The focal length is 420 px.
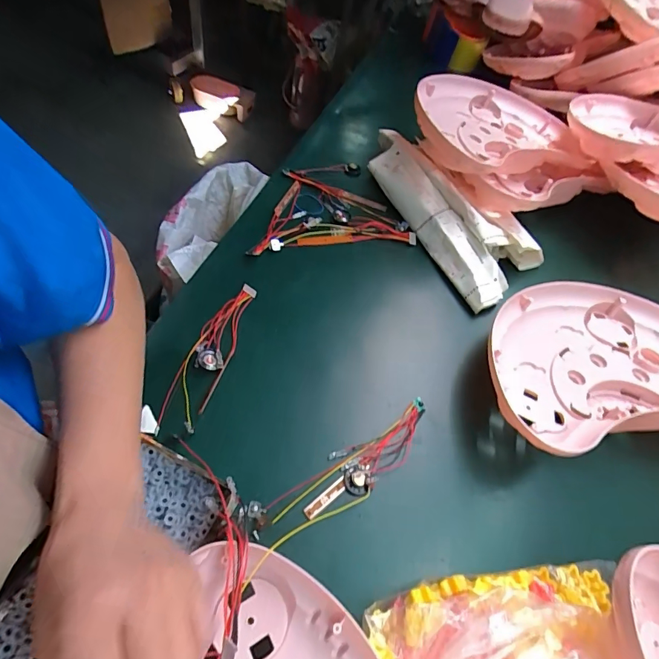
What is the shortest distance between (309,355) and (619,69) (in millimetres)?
783

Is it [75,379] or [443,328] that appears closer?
[75,379]

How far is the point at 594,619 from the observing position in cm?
32.1

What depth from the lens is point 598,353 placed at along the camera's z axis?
0.515 meters

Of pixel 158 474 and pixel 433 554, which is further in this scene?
pixel 433 554

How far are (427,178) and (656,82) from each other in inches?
18.57

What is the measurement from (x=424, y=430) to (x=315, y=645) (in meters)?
0.276

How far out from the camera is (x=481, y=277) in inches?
22.59

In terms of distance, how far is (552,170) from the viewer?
69.1 centimetres

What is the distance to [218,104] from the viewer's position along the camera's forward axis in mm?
1967

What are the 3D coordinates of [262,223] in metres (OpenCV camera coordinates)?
(-0.094, -0.149, 0.588)

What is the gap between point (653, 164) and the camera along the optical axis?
0.635 m

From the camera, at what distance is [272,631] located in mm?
308

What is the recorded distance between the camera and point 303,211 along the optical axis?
24.56 inches

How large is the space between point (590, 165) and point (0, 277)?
2.568 ft

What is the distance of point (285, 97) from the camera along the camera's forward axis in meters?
1.948

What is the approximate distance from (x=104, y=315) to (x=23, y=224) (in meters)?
0.106

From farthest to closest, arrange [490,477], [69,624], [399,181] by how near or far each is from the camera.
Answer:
[399,181] > [490,477] > [69,624]

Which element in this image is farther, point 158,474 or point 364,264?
point 364,264

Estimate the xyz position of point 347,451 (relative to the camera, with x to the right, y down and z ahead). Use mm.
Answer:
(19, 127, 432)

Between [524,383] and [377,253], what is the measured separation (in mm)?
255

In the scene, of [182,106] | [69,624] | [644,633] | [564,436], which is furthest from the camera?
[182,106]

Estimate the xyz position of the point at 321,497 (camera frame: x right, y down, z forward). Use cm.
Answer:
(-0.7, 16.2, 40.2)
